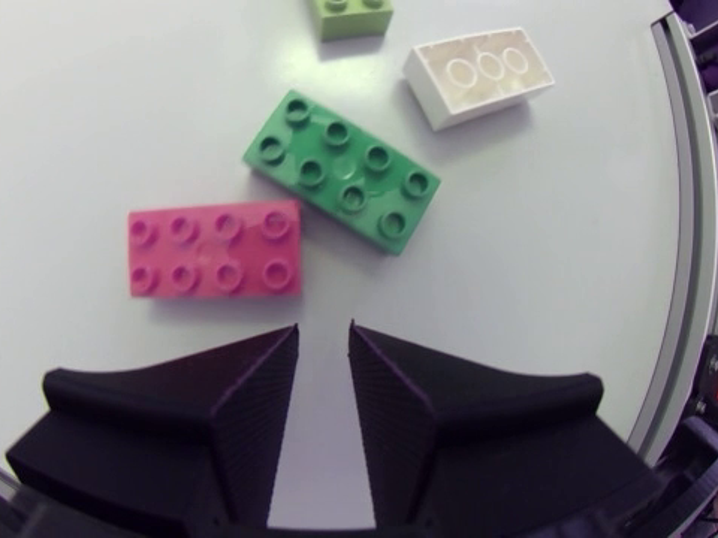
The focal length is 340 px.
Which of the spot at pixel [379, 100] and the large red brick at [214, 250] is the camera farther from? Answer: The spot at pixel [379, 100].
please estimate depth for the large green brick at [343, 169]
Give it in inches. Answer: 4.3 in.
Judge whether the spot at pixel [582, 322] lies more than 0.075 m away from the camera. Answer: Yes.
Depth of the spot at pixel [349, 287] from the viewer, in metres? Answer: 0.132 m.
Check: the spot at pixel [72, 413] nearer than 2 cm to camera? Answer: No.
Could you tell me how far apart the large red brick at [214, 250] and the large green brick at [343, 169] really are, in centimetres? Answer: 5.0 cm.
